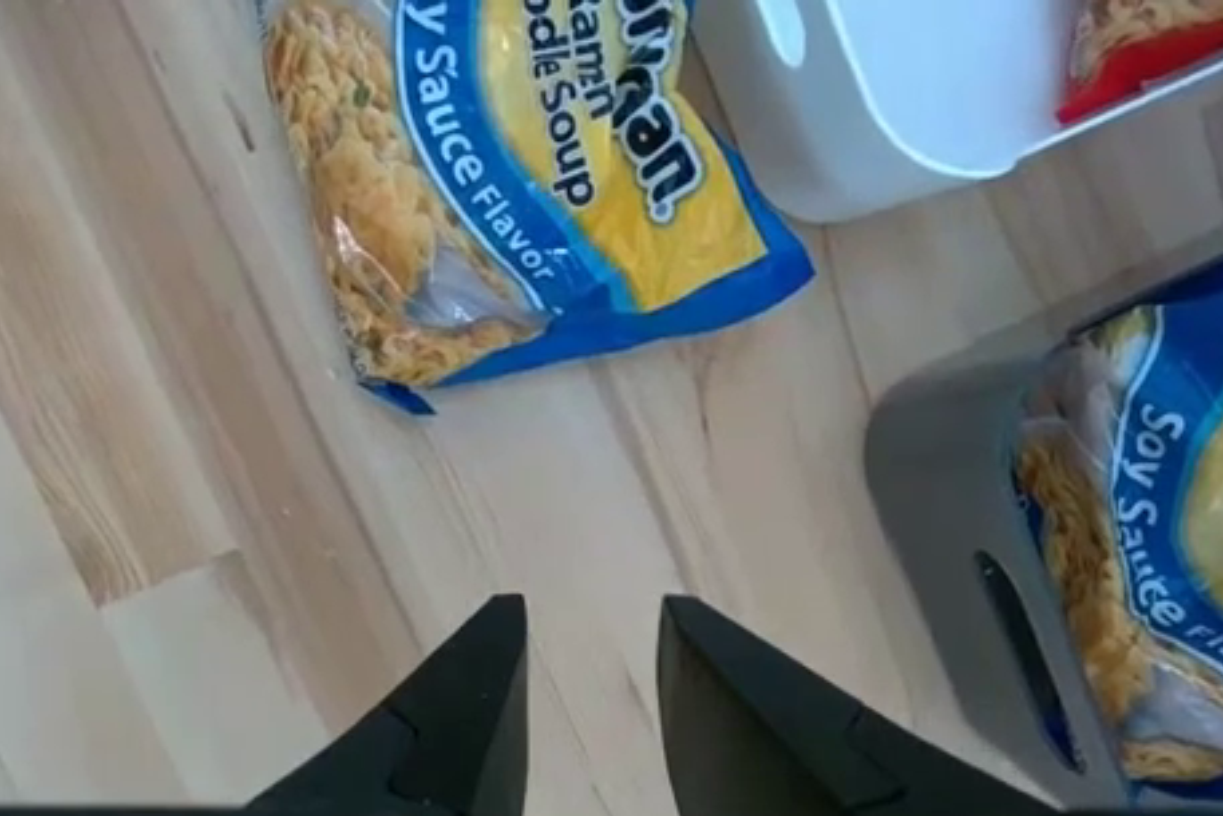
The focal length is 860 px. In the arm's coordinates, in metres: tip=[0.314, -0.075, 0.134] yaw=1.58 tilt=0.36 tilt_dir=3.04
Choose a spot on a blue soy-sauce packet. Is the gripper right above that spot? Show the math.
Blue soy-sauce packet: at (531, 161)
Spot straight below the gripper: (525, 546)
Offset right in the picture ≈ -0.002 m
Offset up in the picture ≈ 0.090 m
Picture right, in the arm's axes = (cos(yaw), sin(yaw)) = (cos(1.58), sin(1.58)) = (-0.009, 1.000)
Picture up, in the arm's axes = (-sin(yaw), cos(yaw)) = (-1.000, -0.009)
Move = offset right × picture right + offset up × picture up = -0.002 × (-0.009, 1.000) + 0.090 × (-1.000, -0.009) = (-0.090, -0.003) m
Goal = tip + move = (0.314, -0.075) + (-0.090, -0.003) = (0.224, -0.078) m
Length of the move = √((-0.090)² + (-0.003)²) = 0.090 m
Lined up (within 0.02 m)? 0.090 ≥ 0.02, so no
